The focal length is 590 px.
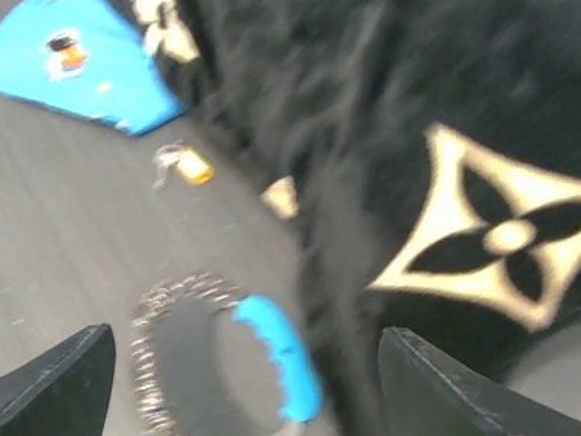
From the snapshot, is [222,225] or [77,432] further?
[222,225]

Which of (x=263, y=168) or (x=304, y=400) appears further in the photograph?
(x=263, y=168)

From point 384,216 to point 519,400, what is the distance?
0.959 feet

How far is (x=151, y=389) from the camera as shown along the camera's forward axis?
46.0 centimetres

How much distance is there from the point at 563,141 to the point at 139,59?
444mm

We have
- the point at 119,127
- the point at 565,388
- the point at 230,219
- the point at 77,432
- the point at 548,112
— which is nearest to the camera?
the point at 77,432

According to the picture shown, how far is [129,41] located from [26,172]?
7.58 inches

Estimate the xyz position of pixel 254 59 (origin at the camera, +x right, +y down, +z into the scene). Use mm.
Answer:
(-30, -129, 496)

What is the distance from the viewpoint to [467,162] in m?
0.38

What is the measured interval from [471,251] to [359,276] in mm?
73

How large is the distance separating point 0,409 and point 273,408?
0.40 m

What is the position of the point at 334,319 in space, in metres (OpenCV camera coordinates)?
(0.032, 0.075, 0.435)

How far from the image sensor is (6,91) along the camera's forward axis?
0.62m

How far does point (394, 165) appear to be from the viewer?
390mm

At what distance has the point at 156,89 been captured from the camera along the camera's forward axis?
621 mm

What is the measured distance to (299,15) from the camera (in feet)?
1.51

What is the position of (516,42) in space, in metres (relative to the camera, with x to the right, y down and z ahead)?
(0.144, -0.111, 0.397)

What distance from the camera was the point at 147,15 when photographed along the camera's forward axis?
2.008 ft

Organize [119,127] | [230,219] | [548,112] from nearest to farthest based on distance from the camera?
[548,112] → [230,219] → [119,127]

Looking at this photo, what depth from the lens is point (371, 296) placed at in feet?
1.26

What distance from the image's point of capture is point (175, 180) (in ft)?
1.90

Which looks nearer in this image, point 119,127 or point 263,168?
point 263,168

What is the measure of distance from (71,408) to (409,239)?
0.29 m
